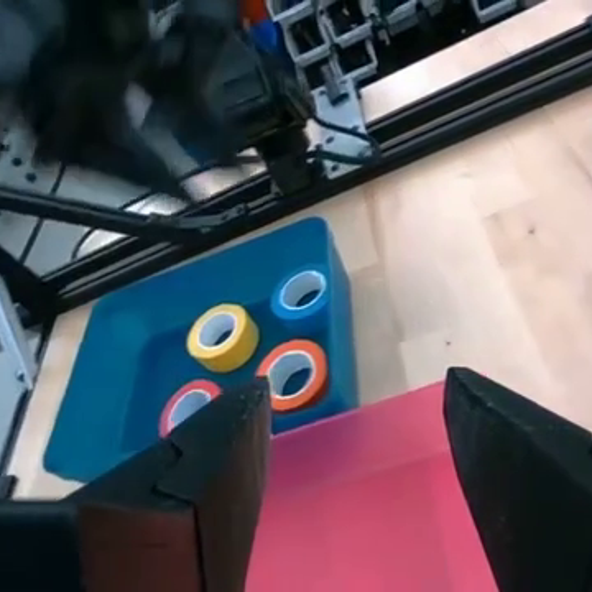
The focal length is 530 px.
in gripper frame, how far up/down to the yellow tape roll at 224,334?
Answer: 14.8 centimetres down
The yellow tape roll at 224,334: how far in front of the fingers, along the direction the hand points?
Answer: 35.3 centimetres
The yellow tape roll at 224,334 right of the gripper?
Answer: no
